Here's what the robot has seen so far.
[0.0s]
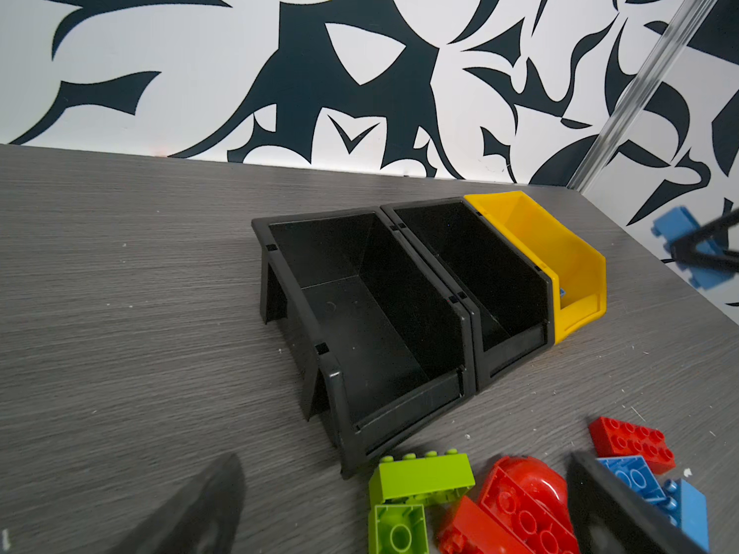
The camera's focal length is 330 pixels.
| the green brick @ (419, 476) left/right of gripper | Right. |
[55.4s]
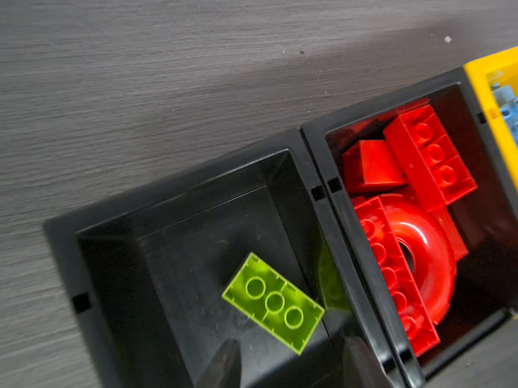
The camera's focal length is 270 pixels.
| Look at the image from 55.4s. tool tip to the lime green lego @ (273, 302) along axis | 6.7 cm. |
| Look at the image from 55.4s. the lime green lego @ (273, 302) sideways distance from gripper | 0.9 cm left. |
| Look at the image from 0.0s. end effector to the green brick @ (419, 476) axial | 7.7 cm. |
